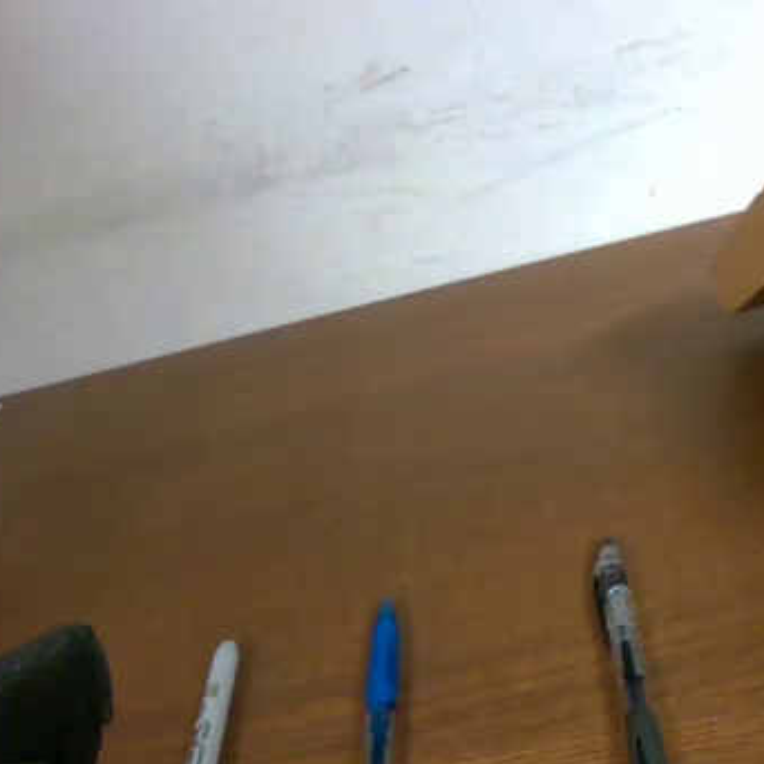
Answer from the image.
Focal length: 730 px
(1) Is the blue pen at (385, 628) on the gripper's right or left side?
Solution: left
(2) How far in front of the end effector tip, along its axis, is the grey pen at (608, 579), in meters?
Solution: 0.167 meters
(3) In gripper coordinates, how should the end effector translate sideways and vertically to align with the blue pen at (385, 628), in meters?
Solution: 0.035 meters left, 0.146 meters down
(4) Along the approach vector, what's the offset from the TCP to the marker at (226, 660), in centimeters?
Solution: 16.1 centimeters
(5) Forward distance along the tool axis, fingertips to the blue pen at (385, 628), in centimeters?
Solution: 16.1 centimeters
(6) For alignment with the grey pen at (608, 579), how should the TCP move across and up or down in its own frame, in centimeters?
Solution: 5.8 centimeters right, 12.5 centimeters down
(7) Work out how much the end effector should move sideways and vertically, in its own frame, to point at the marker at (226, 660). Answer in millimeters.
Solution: 104 millimeters left, 165 millimeters down
